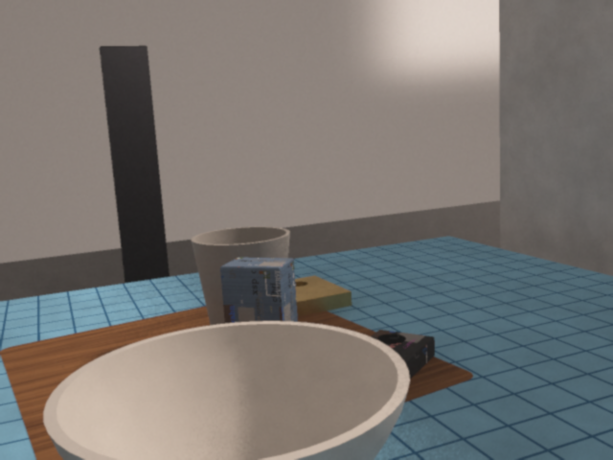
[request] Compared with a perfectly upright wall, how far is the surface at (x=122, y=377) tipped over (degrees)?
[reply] 25
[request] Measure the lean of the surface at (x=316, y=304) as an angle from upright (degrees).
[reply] 0
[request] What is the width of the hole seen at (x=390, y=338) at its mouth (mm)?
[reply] 22
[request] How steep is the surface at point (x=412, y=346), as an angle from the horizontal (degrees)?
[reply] 0
